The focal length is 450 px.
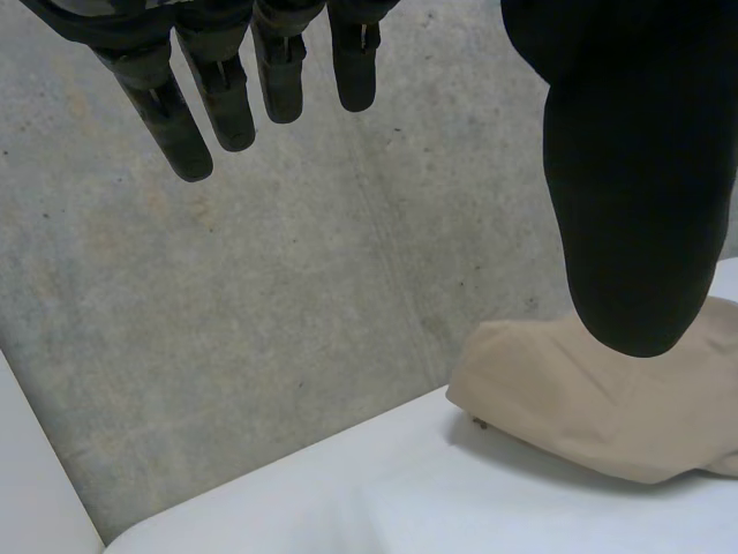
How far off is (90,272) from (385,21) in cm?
57.6

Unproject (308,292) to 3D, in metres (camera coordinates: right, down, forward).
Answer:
(-0.096, 0.018, 0.709)

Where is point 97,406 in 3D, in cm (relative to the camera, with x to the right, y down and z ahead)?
(-40.1, 18.5, 66.0)

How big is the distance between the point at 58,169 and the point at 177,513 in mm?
524

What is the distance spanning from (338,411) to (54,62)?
0.642 meters

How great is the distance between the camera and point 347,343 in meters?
0.731

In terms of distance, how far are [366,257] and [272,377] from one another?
0.239 m

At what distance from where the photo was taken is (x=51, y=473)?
616 millimetres

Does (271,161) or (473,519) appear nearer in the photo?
(473,519)

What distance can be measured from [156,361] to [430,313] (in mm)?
433

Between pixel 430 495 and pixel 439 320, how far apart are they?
0.307 metres

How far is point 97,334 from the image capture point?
2.131ft

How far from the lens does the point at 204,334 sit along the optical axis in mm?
682

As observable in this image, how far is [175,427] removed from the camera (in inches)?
27.02

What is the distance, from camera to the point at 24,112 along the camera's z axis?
599mm

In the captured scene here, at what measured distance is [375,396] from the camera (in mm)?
750

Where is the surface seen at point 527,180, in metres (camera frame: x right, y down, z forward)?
(0.269, -0.171, 0.771)

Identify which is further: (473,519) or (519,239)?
(519,239)

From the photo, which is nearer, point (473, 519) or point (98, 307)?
point (473, 519)

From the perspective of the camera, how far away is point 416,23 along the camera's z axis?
27.71 inches

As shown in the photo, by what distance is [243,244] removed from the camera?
2.234 feet
